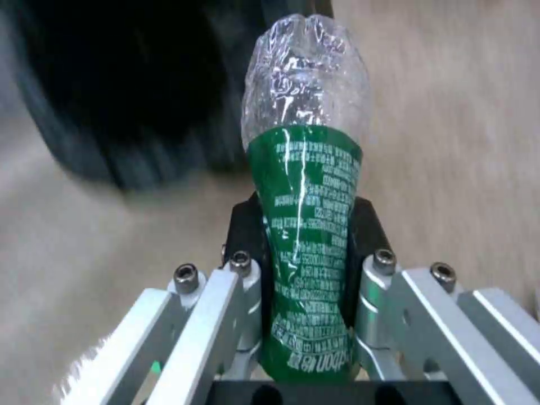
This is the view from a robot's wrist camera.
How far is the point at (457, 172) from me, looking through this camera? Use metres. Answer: In this image, the depth of the point at (457, 172) is roughly 0.46 metres.
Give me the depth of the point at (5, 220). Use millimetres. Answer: The camera is separated from the point at (5, 220) by 522 millimetres.
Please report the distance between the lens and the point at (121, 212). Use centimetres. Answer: The estimated depth of the point at (121, 212) from the camera is 50 centimetres.
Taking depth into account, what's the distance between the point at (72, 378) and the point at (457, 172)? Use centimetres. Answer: As the crow flies, the point at (72, 378) to the point at (457, 172) is 64 centimetres.
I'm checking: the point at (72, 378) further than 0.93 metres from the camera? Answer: no
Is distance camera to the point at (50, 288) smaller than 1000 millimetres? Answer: yes
